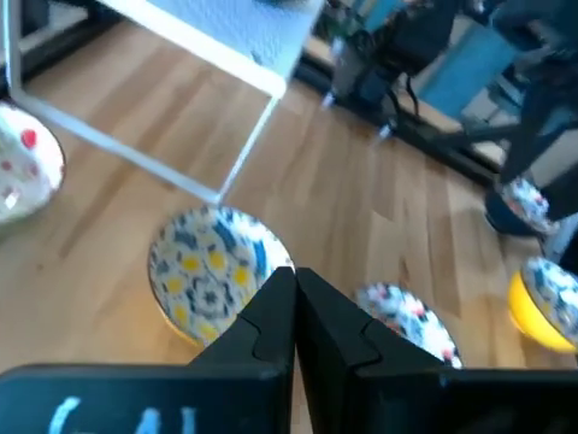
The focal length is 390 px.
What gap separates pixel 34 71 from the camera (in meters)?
0.39

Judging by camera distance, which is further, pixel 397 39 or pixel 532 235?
pixel 532 235

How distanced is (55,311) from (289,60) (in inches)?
10.37

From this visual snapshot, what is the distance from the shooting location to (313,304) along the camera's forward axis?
82 mm

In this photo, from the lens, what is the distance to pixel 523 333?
0.50 meters

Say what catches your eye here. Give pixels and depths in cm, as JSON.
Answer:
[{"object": "yellow-and-blue bowl", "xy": [217, 268], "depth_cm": 34.0}]

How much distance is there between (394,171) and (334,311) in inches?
21.61

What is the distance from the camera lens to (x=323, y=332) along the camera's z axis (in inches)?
2.92

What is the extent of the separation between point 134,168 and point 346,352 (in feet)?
1.19

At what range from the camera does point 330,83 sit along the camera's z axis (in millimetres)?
637

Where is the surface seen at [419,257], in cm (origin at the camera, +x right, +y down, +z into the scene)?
(16.3, 5.1, 50.2)

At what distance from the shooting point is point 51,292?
10.87 inches

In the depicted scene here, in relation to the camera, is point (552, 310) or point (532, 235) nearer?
point (552, 310)

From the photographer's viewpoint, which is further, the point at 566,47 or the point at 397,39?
the point at 397,39

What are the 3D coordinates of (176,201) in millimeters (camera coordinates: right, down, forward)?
(-112, -15, 379)

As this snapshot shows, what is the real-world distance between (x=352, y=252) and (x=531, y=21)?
27.4 centimetres

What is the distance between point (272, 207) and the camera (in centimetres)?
43.7

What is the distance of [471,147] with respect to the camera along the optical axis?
72.4 cm
